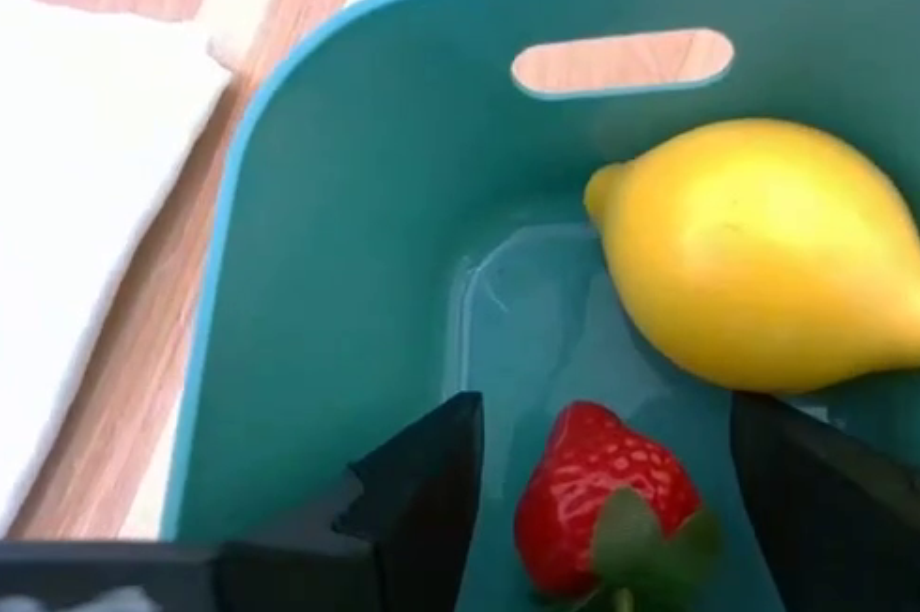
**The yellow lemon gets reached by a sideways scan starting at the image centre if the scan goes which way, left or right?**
right

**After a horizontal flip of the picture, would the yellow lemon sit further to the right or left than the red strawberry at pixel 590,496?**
left

